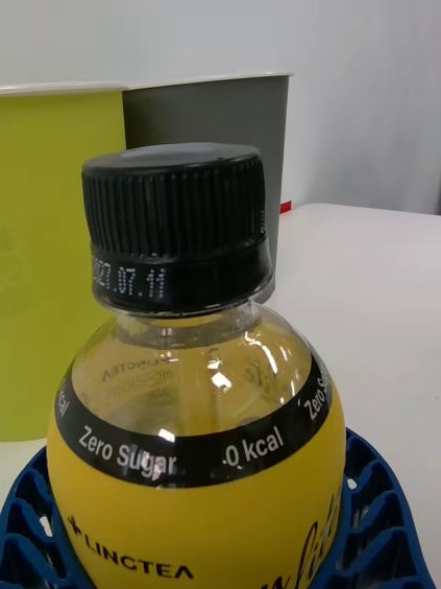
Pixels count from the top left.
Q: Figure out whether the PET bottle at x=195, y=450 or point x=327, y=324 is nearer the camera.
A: the PET bottle at x=195, y=450
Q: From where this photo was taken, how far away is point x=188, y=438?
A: about 79 mm
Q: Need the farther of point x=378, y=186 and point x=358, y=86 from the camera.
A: point x=378, y=186
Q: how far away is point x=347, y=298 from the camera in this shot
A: about 461 mm
